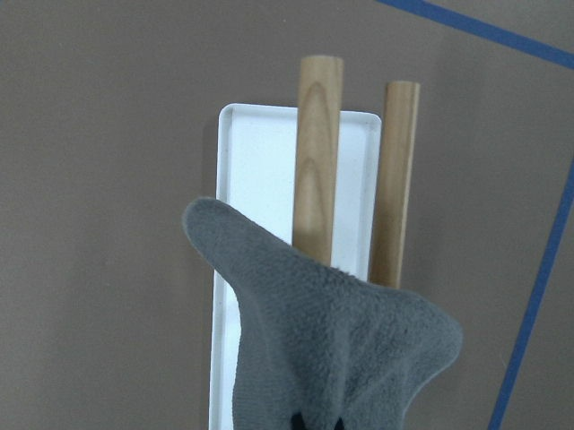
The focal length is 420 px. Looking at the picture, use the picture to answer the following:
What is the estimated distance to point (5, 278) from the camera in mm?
253

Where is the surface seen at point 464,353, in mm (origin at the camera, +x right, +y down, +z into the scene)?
(130, 100, 306)

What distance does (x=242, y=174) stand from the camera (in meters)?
0.26

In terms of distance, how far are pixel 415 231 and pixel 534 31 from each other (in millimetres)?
157

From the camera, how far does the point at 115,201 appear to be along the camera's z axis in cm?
25.6

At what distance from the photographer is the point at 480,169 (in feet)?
0.95

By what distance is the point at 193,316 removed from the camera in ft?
0.90

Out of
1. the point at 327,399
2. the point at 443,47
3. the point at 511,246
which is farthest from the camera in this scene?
the point at 511,246

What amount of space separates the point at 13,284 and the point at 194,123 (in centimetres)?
14.8

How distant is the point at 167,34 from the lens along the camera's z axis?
0.25m

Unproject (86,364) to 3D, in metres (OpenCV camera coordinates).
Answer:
(-0.129, 0.094, 0.267)

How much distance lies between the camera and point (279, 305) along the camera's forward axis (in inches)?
4.38

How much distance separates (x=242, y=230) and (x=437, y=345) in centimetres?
6.7

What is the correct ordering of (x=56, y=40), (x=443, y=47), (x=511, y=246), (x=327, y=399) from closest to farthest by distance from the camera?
(x=327, y=399) < (x=56, y=40) < (x=443, y=47) < (x=511, y=246)

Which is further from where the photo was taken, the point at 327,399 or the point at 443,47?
the point at 443,47

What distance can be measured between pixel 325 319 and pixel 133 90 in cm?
20.4

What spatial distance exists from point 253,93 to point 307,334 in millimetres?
190

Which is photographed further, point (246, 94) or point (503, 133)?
point (503, 133)

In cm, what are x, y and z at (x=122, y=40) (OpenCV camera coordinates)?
(-9.7, -10.4, 24.5)

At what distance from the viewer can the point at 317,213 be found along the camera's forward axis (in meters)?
0.14

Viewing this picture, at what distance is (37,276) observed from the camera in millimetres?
256

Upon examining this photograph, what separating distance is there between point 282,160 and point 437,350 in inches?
6.72
